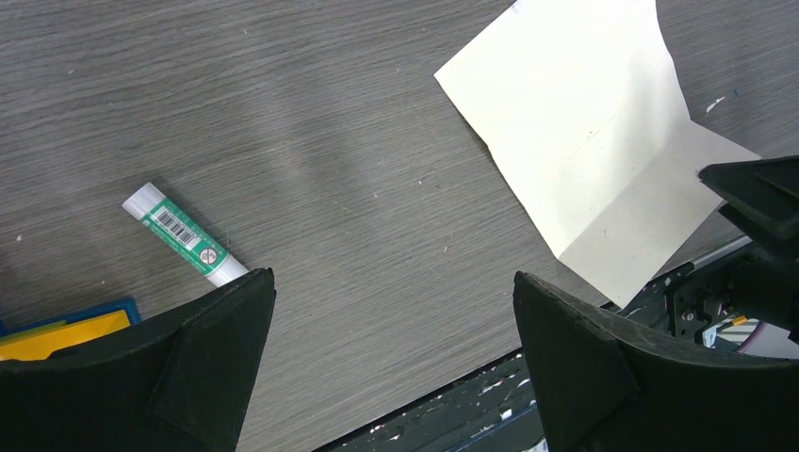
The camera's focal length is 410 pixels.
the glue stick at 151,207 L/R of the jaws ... left
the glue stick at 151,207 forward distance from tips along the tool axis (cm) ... 7
